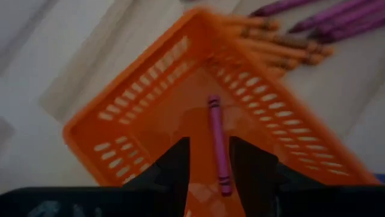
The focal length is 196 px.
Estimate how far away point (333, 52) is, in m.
0.17
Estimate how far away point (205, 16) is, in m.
0.11
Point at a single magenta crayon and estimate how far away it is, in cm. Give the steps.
Location: (219, 145)
Edges: (213, 95), (227, 195)
Span in pixels = √((227 − 213)² + (195 − 95)²) = 101 px
Physical span ≈ 8.3 cm
Depth = focal length × physical span ÷ span in pixels = 196 × 8.3 ÷ 101 = 16.1 cm
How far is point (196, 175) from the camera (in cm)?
16.2
